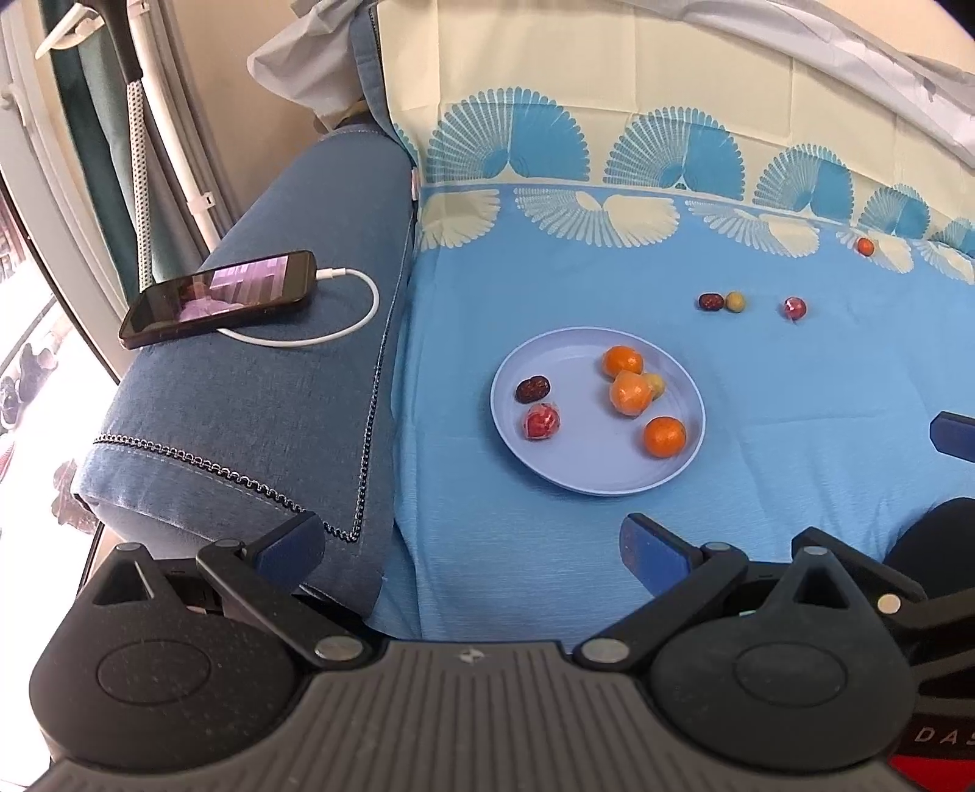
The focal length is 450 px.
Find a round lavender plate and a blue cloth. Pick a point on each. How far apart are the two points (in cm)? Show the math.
Round lavender plate: at (597, 455), depth ≈ 38.5 cm
Blue cloth: at (821, 408), depth ≈ 39.6 cm
Offset in the image plane ≈ 28.0 cm
Depth offset = 39.6 - 38.5 = 1.1 cm
Distance = sqrt(offset in the image plane^2 + depth offset^2) = sqrt(28.0^2 + 1.1^2) = 28.0 cm
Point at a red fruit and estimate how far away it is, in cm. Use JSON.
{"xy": [543, 419], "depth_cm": 38.5}
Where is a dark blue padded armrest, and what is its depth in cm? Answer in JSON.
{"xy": [303, 421], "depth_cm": 28.1}
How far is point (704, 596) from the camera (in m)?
0.072
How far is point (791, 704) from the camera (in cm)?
4.0
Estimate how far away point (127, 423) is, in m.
0.228
